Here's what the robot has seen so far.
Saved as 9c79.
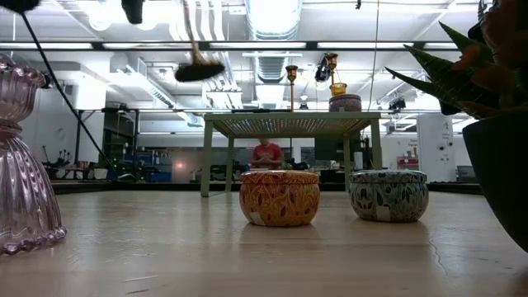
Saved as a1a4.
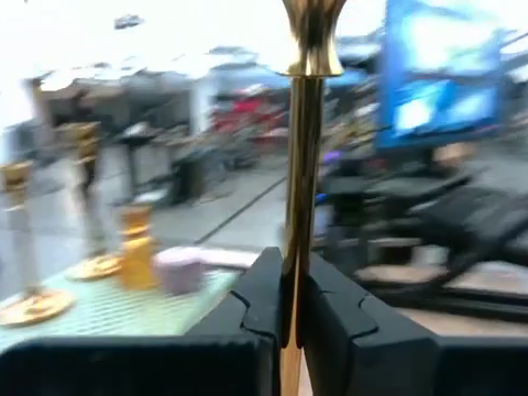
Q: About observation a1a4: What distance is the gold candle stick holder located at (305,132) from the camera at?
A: 0.07 m
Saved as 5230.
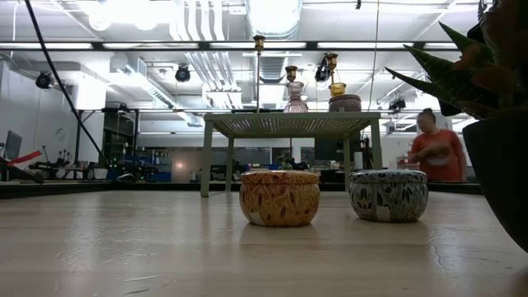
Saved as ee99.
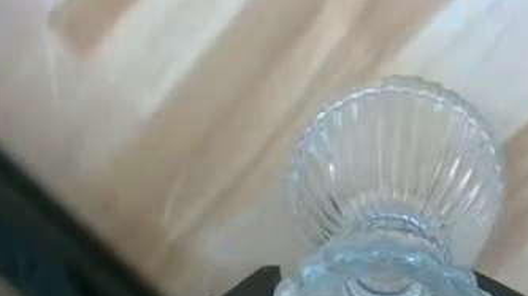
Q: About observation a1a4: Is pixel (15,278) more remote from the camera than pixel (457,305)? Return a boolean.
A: true
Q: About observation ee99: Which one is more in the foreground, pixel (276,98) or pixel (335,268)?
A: pixel (335,268)
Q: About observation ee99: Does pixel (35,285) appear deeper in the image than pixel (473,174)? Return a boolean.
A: true
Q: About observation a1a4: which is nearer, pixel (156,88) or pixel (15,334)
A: pixel (15,334)
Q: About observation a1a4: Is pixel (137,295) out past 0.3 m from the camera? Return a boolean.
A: true
